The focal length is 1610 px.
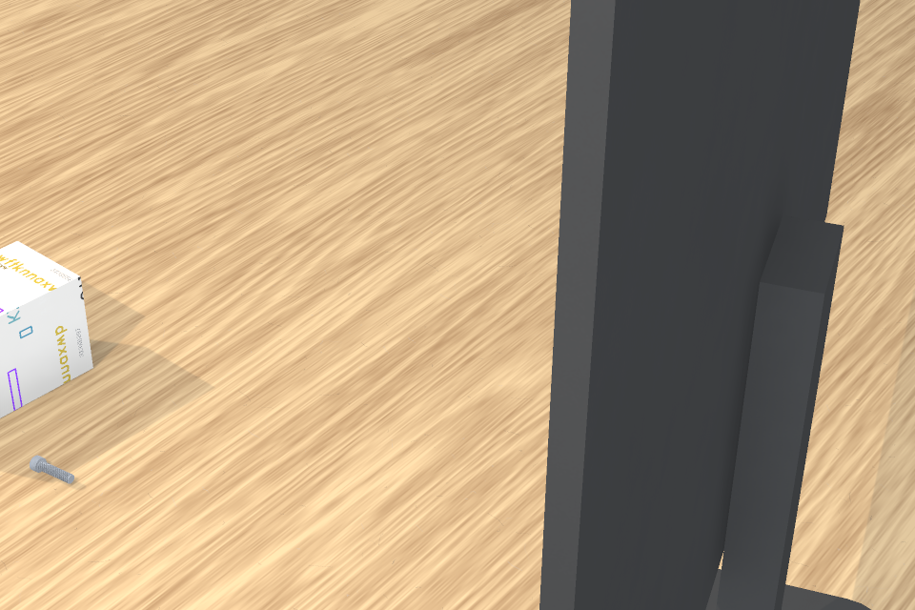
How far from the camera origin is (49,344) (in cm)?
101.3

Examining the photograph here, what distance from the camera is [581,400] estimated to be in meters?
0.331

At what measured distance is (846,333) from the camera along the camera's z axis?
1095 mm

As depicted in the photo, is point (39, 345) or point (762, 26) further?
point (39, 345)

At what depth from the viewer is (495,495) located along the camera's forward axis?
0.949 m

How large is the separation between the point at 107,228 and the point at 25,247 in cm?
16.5

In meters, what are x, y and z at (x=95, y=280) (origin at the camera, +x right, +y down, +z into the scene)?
(-0.256, -0.017, 1.141)

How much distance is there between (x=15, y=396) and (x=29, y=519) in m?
0.110

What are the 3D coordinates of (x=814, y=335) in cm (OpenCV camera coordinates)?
(13.9, 1.2, 62.8)

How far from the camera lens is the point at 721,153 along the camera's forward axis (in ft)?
1.495

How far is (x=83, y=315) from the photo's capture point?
3.368ft

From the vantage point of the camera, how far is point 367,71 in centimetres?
143.6

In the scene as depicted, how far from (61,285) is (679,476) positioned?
59.3 cm

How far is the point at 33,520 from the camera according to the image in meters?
0.925

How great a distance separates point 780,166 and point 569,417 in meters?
0.322

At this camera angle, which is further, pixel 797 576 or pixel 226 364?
pixel 226 364

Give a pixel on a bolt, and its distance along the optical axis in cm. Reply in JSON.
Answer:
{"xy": [50, 469], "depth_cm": 95.4}

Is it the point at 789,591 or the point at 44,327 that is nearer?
the point at 789,591
